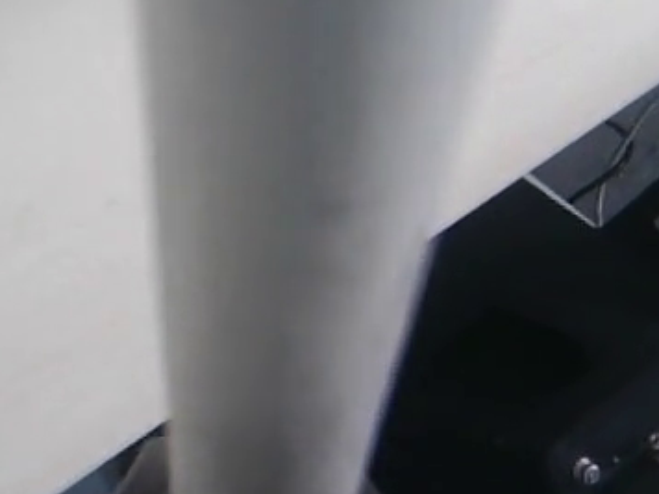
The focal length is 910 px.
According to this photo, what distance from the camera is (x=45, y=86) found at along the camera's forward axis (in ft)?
0.841

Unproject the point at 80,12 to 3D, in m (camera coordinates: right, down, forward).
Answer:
(-0.071, -0.067, 0.257)

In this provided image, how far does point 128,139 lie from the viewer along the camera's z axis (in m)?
0.267

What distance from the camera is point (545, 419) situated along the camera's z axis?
32.8 centimetres

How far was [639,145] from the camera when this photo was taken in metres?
1.166

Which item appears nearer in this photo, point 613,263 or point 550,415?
point 550,415

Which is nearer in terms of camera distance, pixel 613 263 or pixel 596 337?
pixel 596 337

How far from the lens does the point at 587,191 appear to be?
111.0cm

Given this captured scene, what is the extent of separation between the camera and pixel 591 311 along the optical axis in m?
0.426

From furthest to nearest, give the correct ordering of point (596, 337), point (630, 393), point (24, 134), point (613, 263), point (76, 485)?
point (613, 263) → point (596, 337) → point (630, 393) → point (76, 485) → point (24, 134)

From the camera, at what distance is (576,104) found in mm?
323

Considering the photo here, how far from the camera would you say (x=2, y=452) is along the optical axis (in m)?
0.268

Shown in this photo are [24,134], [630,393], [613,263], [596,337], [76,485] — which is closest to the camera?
[24,134]

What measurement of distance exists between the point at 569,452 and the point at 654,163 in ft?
3.104

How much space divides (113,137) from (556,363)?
216 millimetres

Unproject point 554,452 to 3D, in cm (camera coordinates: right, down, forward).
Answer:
(7.4, 6.8, 31.1)

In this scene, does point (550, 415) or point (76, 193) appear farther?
point (550, 415)

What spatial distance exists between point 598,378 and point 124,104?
19.4cm

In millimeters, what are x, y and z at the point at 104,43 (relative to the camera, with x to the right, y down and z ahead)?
(-65, -59, 261)

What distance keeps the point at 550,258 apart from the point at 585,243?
0.026m

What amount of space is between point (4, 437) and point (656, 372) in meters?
0.217

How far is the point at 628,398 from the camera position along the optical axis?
12.59 inches
